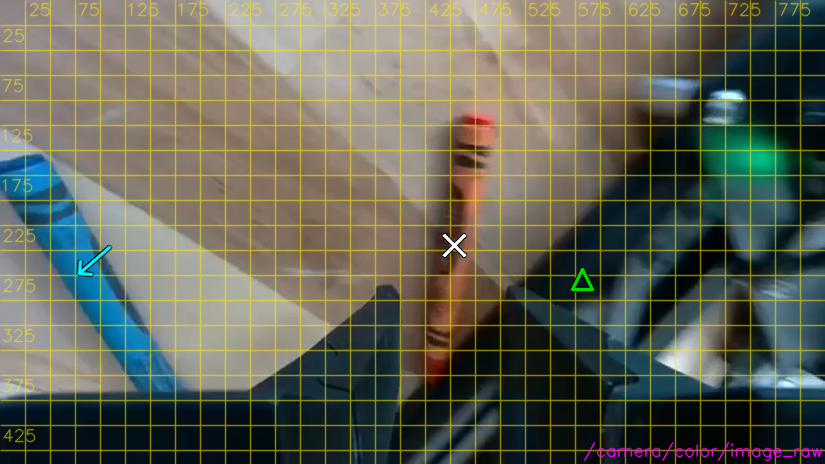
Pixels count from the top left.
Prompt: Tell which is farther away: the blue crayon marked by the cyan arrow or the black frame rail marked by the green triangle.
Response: The black frame rail

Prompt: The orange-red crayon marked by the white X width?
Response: 13 millimetres

